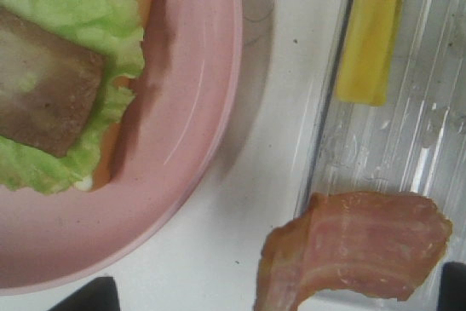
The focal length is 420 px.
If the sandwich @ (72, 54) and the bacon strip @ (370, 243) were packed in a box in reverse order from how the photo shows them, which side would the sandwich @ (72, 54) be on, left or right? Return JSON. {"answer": "right"}
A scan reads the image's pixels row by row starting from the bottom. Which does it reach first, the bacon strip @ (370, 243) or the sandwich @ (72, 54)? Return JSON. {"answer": "the bacon strip"}
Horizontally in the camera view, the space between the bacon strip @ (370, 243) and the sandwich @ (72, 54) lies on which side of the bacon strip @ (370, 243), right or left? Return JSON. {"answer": "left"}
